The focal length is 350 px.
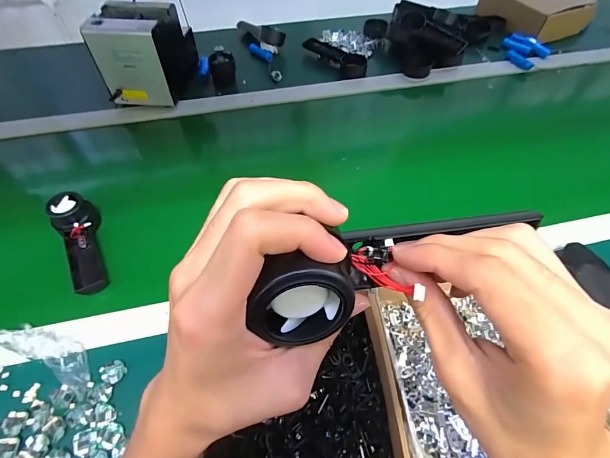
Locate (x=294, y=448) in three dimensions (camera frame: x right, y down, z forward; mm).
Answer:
(-10, 212, 338)

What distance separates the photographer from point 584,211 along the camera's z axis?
1.69 metres

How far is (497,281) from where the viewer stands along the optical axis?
0.431 ft

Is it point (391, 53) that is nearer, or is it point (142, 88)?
point (142, 88)

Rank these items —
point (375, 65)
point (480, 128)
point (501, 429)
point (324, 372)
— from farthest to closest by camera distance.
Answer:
point (480, 128) → point (375, 65) → point (324, 372) → point (501, 429)

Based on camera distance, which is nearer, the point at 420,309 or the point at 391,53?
the point at 420,309

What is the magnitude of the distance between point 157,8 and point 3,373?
0.64 metres

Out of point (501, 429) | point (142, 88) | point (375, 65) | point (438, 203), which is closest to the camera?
point (501, 429)

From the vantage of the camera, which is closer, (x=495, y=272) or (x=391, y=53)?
(x=495, y=272)

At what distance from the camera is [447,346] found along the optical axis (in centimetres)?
16.4

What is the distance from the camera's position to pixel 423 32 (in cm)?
81.6

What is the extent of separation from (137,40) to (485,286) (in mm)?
675

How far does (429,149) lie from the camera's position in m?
2.33

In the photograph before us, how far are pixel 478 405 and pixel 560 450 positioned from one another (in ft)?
0.10

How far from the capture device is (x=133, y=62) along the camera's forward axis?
638 millimetres

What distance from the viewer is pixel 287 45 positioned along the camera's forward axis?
2.827 feet

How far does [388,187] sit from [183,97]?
2115mm

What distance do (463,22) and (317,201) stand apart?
3.202 feet

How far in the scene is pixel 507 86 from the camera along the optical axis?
175.5 cm

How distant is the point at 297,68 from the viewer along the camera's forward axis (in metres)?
0.90

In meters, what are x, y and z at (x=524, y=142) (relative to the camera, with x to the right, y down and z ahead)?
(1.152, -0.453, 1.834)

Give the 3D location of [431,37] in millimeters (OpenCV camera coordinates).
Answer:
(289, -438, 798)

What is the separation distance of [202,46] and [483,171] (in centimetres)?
183.0
